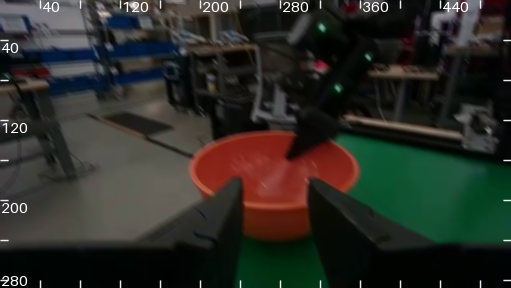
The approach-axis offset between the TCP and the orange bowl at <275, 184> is 0.274 m.
